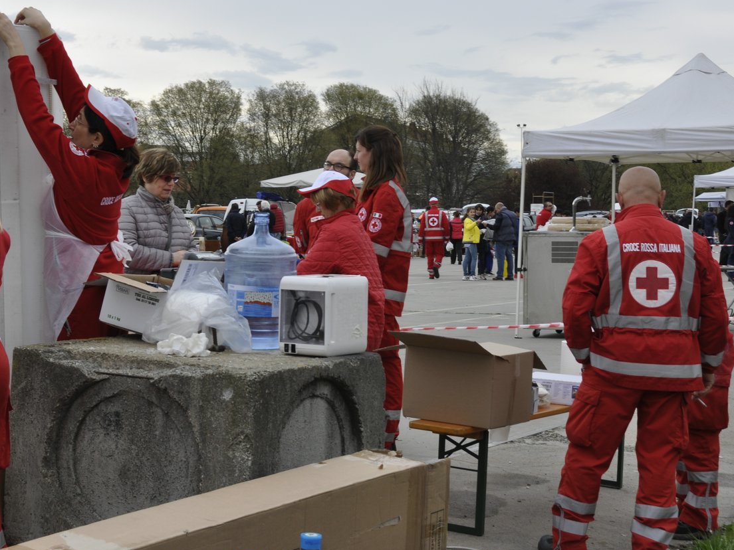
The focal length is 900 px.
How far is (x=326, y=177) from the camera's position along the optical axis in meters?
4.96

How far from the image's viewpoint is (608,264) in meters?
4.50

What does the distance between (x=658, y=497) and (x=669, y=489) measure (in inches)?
2.7

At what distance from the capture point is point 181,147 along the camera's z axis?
6701 cm

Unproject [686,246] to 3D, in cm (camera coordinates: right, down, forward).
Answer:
(155, -14, 451)

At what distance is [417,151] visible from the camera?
219ft

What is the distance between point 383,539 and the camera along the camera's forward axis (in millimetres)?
3320

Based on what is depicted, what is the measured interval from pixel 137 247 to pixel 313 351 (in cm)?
191

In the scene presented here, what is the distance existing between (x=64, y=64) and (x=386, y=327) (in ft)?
8.75

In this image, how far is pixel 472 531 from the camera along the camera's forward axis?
5.02m

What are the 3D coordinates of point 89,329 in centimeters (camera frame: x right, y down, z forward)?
(-139, 28, 447)

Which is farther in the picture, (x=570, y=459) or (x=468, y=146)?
(x=468, y=146)

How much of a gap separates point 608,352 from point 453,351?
2.94 ft

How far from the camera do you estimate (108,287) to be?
4175mm

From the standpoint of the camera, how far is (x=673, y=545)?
5.05 metres

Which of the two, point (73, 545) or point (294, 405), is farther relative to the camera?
point (294, 405)

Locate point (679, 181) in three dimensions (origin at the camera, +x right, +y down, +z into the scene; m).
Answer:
(22.82, -6.85, 67.61)

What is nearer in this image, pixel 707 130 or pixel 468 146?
pixel 707 130

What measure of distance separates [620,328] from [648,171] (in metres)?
0.85

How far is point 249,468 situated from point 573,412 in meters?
1.91

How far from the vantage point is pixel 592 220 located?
527 inches

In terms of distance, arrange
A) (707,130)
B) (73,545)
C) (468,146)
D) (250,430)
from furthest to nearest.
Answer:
1. (468,146)
2. (707,130)
3. (250,430)
4. (73,545)

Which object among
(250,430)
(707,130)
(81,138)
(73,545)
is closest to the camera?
(73,545)
